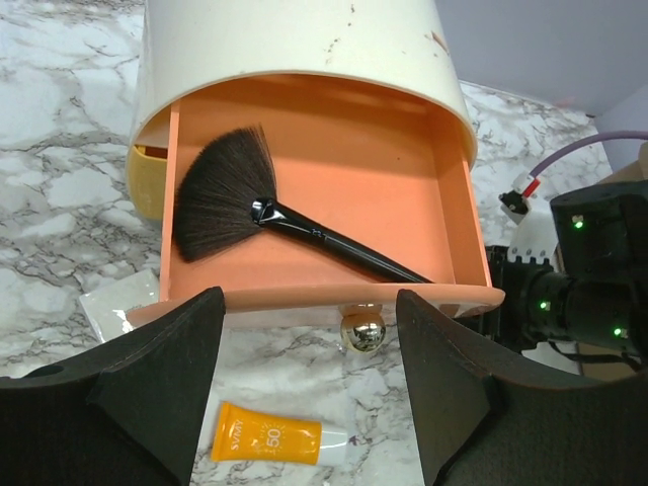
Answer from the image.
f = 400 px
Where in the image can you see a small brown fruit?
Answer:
No small brown fruit visible
Point to the black fan brush, then give the depth in centimeters.
Answer:
(273, 213), 22.0 cm
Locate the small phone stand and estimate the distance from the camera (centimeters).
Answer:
Small phone stand not found
Point to the orange drawer, then give the depth in centimeters.
Answer:
(405, 192), 27.6 cm
